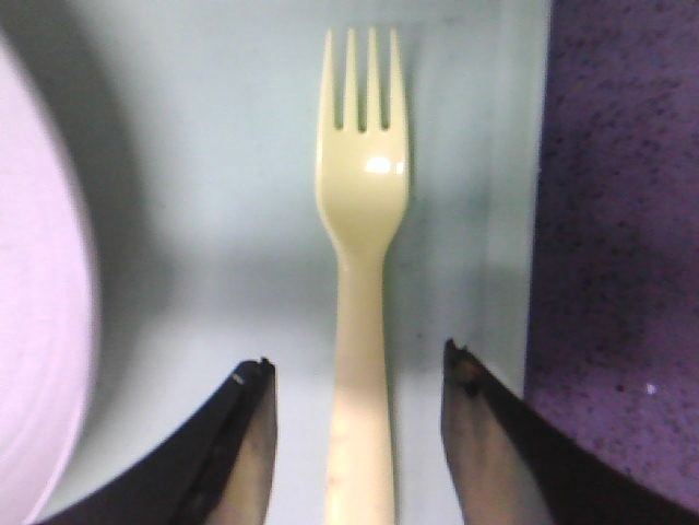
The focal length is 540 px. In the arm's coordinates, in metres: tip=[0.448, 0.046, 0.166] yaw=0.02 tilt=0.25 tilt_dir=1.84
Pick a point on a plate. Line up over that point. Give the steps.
Plate: at (47, 298)
Spot straight below the gripper: (367, 342)
Offset right in the picture ≈ -0.094 m
Offset up in the picture ≈ 0.015 m
Picture right, in the arm's axes = (cos(yaw), sin(yaw)) = (cos(0.02), sin(0.02)) = (1.000, 0.020)
Picture up, in the arm's axes = (-sin(yaw), cos(yaw)) = (-0.020, 1.000)
Move = offset right × picture right + offset up × picture up = -0.094 × (1.000, 0.020) + 0.015 × (-0.020, 1.000) = (-0.094, 0.013) m
Goal = tip + move = (0.448, 0.046) + (-0.094, 0.013) = (0.354, 0.059) m
Length of the move = √((-0.094)² + 0.013²) = 0.095 m
Already lined up (within 0.02 m)? 0.095 ≥ 0.02, so no
